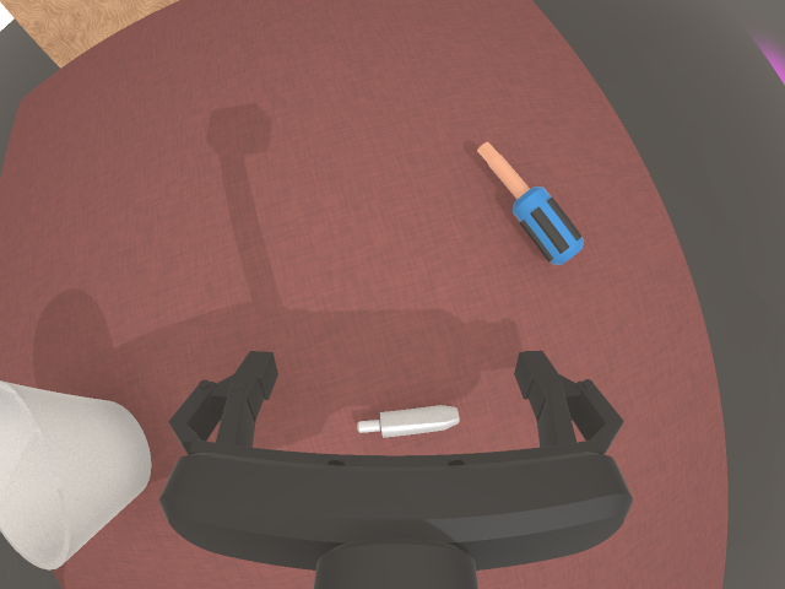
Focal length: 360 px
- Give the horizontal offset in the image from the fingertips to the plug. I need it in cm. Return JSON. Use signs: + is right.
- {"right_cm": 0.8}
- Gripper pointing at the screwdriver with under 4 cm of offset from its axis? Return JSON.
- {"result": false}
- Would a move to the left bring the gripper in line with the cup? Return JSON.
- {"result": true}
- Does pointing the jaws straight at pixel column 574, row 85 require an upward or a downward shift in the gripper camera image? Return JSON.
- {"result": "up"}
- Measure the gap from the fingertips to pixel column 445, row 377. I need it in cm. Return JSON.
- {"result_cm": 3.1}
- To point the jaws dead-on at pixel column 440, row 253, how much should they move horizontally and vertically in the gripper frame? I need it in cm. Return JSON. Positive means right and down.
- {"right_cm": 2.3, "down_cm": -3.3}
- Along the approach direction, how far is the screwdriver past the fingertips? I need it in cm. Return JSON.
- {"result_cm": 4.3}
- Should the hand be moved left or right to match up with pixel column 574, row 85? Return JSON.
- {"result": "right"}
